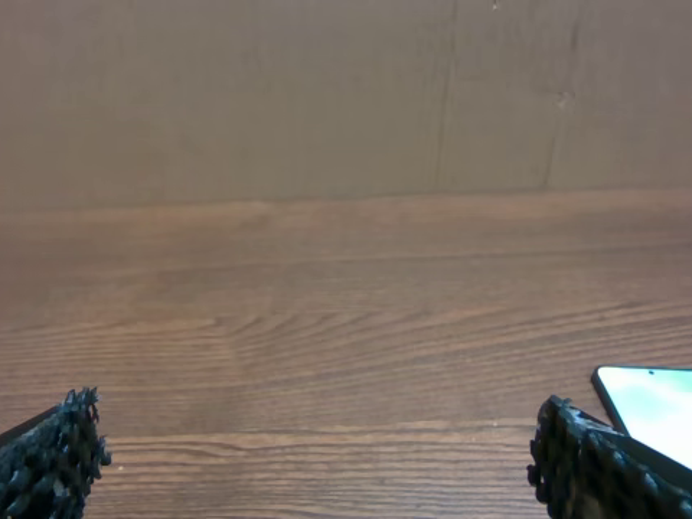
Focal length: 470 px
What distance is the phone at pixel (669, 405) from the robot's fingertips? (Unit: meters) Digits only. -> 0.303
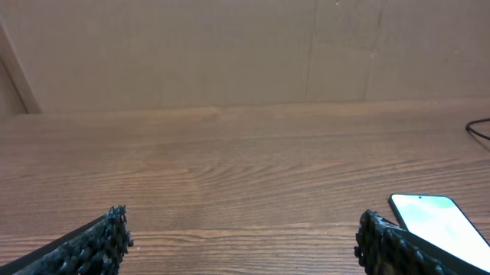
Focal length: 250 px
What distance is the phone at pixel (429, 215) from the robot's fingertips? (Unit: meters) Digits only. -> 0.303
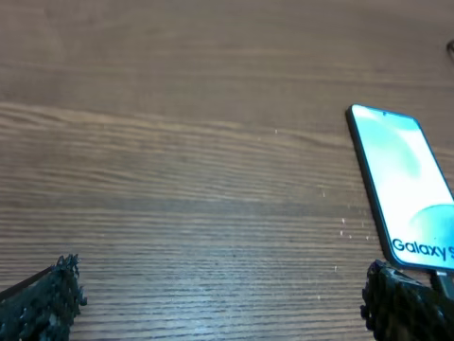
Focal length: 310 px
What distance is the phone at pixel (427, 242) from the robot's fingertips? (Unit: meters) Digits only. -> 0.188
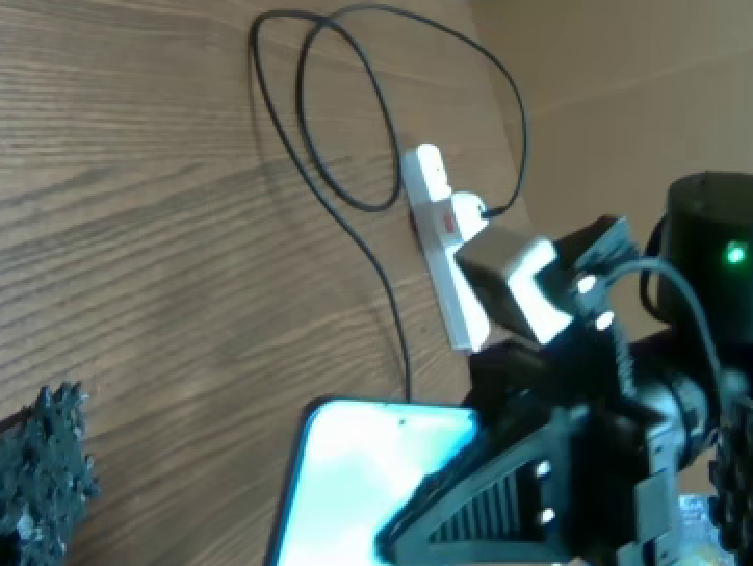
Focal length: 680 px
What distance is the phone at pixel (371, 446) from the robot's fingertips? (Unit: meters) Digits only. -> 0.153
